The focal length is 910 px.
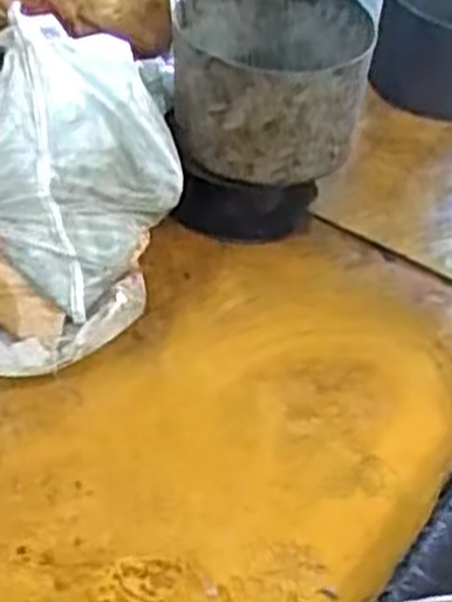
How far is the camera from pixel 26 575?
3.155ft

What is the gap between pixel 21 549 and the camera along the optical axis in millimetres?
986

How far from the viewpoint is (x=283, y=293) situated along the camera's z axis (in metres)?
1.31

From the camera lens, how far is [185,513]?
1.03m

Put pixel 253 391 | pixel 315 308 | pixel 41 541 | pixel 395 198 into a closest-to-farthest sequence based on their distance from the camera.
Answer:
1. pixel 41 541
2. pixel 253 391
3. pixel 315 308
4. pixel 395 198

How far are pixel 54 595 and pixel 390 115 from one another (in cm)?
107.9

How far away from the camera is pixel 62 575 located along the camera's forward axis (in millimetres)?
969

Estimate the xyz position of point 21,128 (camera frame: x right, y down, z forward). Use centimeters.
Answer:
(-25.5, -21.4, 115.3)

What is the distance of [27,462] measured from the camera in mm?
1065

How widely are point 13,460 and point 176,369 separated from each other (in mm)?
242

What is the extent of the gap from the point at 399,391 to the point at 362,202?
385 mm

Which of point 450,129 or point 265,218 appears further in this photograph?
point 450,129

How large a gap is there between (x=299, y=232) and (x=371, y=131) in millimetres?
309

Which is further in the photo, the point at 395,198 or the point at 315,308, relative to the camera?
the point at 395,198

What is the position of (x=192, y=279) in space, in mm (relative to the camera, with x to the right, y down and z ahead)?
(-48, -31, 1328)

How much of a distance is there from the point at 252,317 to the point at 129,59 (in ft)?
1.29

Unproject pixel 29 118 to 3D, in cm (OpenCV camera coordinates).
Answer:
(-24.5, -22.6, 115.5)

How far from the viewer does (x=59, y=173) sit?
3.917ft

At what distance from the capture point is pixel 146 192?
125.7 centimetres

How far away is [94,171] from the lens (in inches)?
47.87

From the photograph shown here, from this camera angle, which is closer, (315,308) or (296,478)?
(296,478)

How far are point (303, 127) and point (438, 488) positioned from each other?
501 mm

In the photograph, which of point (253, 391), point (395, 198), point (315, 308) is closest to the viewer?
point (253, 391)
